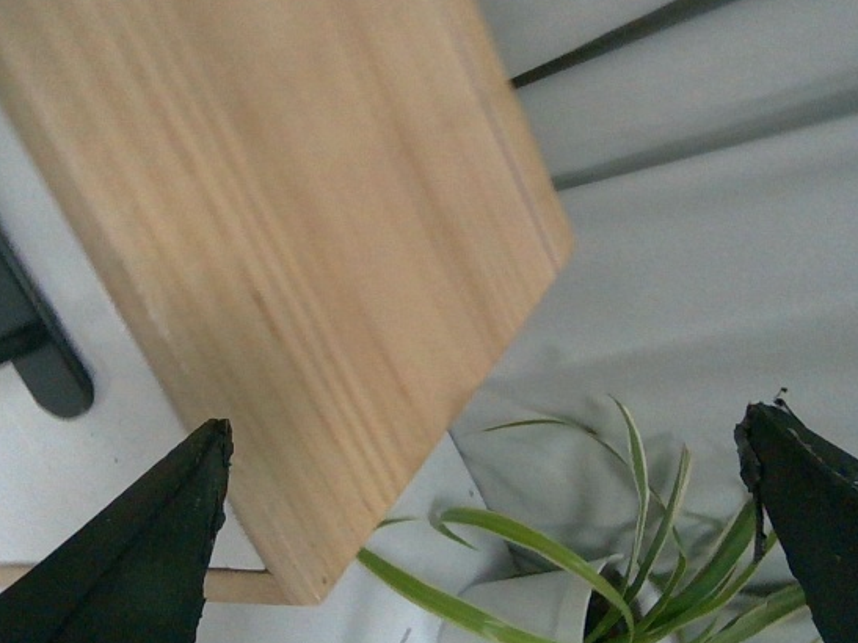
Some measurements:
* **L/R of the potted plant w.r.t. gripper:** Right.
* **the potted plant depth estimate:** 42.6 centimeters.
